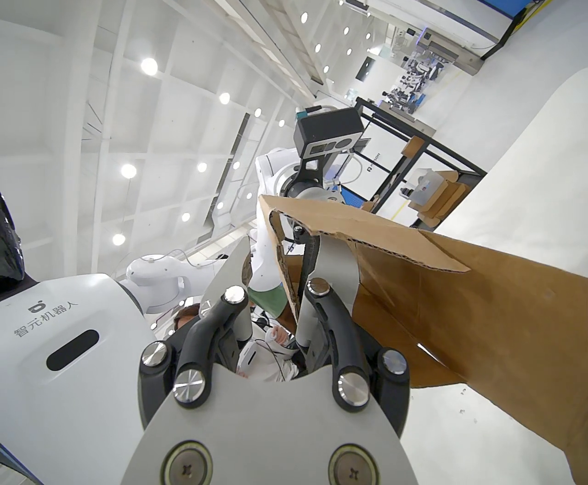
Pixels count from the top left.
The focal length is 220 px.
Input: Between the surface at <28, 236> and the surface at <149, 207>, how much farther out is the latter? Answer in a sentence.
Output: Relative to the camera, the surface at <149, 207> is deeper than the surface at <28, 236> by 1.38 m.
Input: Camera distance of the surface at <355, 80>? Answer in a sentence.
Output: The surface at <355, 80> sits 4.65 m from the camera.
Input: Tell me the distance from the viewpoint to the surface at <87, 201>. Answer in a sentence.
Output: The range from the camera to the surface at <87, 201> is 3.00 m.
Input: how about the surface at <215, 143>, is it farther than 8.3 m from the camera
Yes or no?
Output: No
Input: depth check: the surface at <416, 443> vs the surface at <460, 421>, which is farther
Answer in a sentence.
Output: Looking at the surface at <416, 443> and the surface at <460, 421>, the one further back is the surface at <416, 443>.
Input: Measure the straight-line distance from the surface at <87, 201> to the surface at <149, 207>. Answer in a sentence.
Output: The surface at <87, 201> and the surface at <149, 207> sit about 0.98 m from each other.
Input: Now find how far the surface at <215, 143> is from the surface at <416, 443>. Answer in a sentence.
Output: Measured in 3D, the distance from the surface at <416, 443> to the surface at <215, 143> is 4.72 m.
